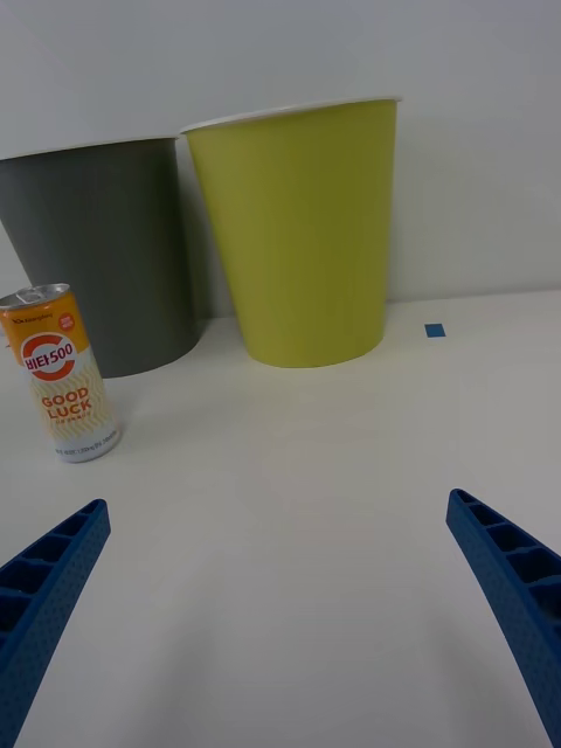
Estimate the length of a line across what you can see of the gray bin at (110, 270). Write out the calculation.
Real size ≈ 22.9 cm
Edges: (82, 148), (116, 377)
Apparent size = √((116 − 82)² + (377 − 148)²) = 232 px
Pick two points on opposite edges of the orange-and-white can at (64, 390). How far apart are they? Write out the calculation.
Real size ≈ 14.1 cm
Edges: (29, 288), (89, 460)
Apparent size = √((89 − 29)² + (460 − 288)²) = 182 px
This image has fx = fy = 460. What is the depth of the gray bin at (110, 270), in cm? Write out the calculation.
Depth = focal length × real size ÷ apparent size = 460 × 22.9 ÷ 232 = 45.4 cm
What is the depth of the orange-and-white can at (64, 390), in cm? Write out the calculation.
Depth = focal length × real size ÷ apparent size = 460 × 14.1 ÷ 182 = 35.6 cm
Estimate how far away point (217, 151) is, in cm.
37.7
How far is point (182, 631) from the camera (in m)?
0.224
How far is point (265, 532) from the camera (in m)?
0.275
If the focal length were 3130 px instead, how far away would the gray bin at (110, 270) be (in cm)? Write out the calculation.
Depth = focal length × real size ÷ apparent size = 3130 × 22.9 ÷ 232 = 309.0 cm
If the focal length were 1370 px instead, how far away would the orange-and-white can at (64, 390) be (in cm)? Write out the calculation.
Depth = focal length × real size ÷ apparent size = 1370 × 14.1 ÷ 182 = 106.1 cm
